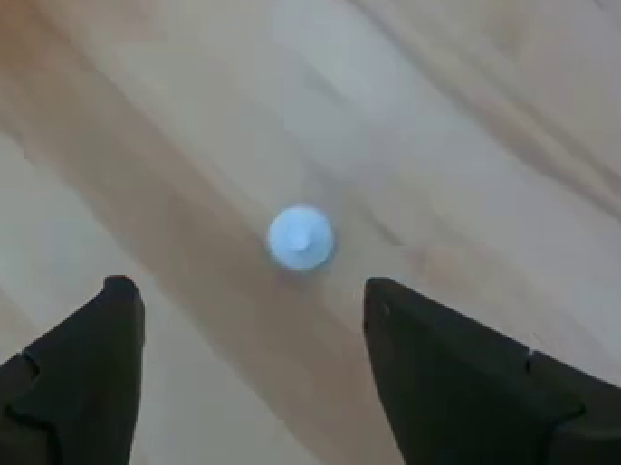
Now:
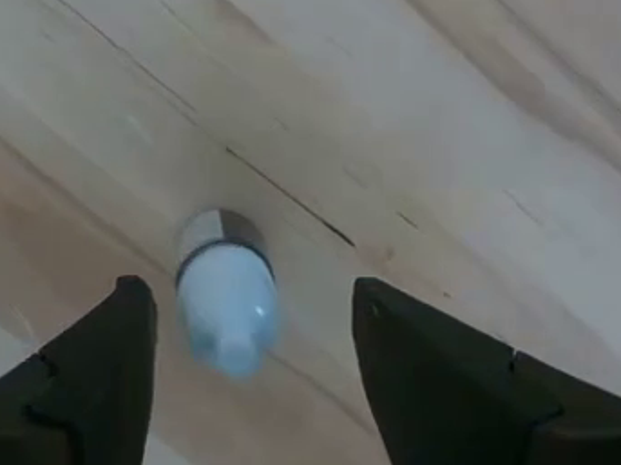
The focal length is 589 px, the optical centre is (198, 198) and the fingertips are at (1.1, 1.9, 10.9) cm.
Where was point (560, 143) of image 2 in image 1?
[556, 188]
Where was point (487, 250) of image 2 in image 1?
[502, 262]
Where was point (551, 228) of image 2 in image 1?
[551, 251]
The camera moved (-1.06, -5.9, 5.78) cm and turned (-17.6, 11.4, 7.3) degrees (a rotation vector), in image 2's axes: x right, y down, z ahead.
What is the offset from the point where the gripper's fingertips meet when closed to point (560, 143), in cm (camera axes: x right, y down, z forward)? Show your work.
In image 1: (556, 188)
Lens distortion: small
With the camera's turn undone = (556, 188) rotated by (17.6, -11.4, -7.3) degrees = (412, -28)
Disparity in y = -28 − 143 = -171 px
Pixels from centre = -28 − 198 = -226 px
Depth = (focal length × move down − pixels from centre × move ahead) ÷ disparity = (589 × (-5.9) − (-226) × 5.78) ÷ (-171) = (-3475.1 − (-1306.28)) ÷ (-171) = -2168.82 ÷ (-171) = 12.7 cm
Right of the camera = (x − centre x) × depth ÷ focal length = (560 − 198) × 12.7 ÷ 589 = 7.8 cm
Down from the camera = (y − centre y) × depth ÷ focal length = (143 − 198) × 12.7 ÷ 589 = -1.2 cm
Offset = (right, down, depth) − fingertips = (7.8, -1.2, 12.7) − (1.1, 1.9, 10.9) = (6.7, -3.1, 1.8) cm
Would closing now pinch that exact spot? no
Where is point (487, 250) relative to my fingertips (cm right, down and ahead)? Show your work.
In image 1: (502, 262)
Lens distortion: small
With the camera's turn undone = (502, 262) rotated by (17.6, -11.4, -7.3) degrees = (364, 51)
Disparity in y = 51 − 250 = -199 px
Pixels from centre = 51 − 198 = -147 px
Depth = (focal length × move down − pixels from centre × move ahead) ÷ disparity = (589 × (-5.9) − (-147) × 5.78) ÷ (-199) = (-3475.1 − (-849.66)) ÷ (-199) = -2625.44 ÷ (-199) = 13.2 cm
Right of the camera = (x − centre x) × depth ÷ focal length = (487 − 198) × 13.2 ÷ 589 = 6.5 cm
Down from the camera = (y − centre y) × depth ÷ focal length = (250 − 198) × 13.2 ÷ 589 = 1.2 cm
Offset = (right, down, depth) − fingertips = (6.5, 1.2, 13.2) − (1.1, 1.9, 10.9) = (5.4, -0.7, 2.3) cm
Would closing now pinch that exact spot? no
